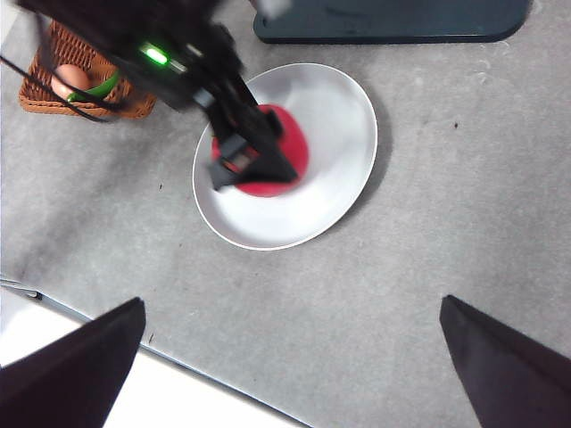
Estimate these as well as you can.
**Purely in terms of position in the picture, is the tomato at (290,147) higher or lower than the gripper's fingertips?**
higher

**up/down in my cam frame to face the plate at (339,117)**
up

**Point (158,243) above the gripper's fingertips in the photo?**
yes

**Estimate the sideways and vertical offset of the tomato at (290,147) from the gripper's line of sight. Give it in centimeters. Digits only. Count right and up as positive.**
-0.2, +0.1

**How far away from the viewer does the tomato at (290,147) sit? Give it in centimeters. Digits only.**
33.8

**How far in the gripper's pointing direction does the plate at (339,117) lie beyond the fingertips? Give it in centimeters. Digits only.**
26.9

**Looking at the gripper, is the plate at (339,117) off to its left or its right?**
right

